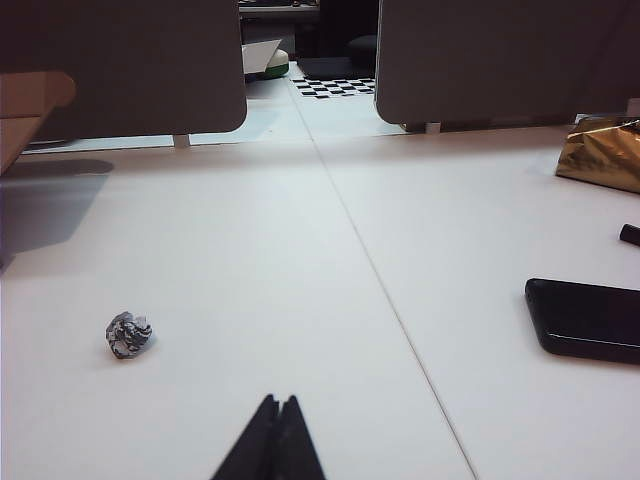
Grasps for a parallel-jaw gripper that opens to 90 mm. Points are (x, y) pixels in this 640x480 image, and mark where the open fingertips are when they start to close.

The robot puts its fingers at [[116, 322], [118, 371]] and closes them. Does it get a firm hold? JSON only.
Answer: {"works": true}

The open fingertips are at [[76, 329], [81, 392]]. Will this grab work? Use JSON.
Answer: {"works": false, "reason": "misses"}

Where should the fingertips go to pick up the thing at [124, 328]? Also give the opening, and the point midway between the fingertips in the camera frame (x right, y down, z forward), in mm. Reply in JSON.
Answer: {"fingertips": [[87, 376], [158, 309]], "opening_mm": 71, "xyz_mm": [-140, 71, 320]}

